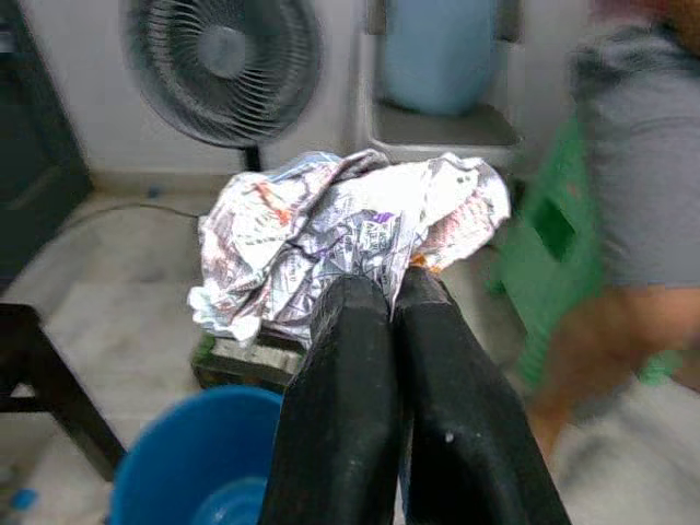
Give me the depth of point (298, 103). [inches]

24.4 in

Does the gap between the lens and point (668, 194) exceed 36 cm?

Yes

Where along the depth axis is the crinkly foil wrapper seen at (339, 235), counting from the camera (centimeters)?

11.0 cm

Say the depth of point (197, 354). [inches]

33.2 in

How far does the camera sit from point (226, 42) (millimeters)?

563 mm

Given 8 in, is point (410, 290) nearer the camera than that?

Yes

